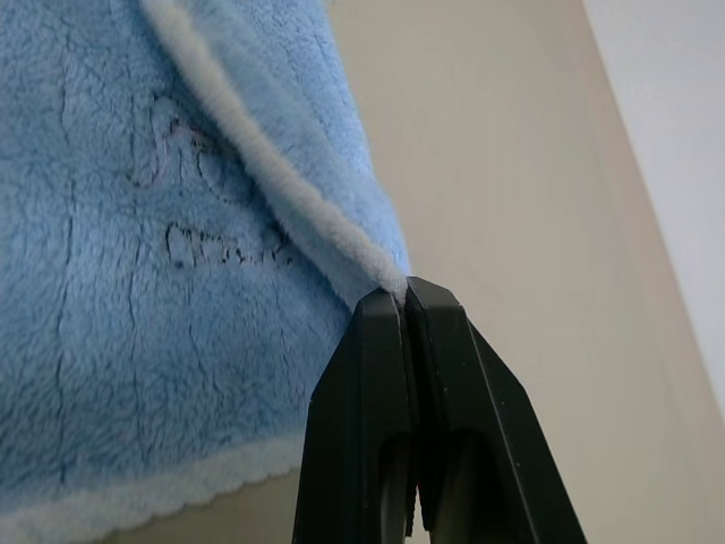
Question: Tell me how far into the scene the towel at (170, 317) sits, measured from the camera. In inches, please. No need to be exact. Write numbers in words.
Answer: three inches

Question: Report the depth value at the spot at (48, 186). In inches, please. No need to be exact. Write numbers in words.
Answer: three inches

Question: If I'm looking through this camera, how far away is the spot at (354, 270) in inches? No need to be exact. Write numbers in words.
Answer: four inches

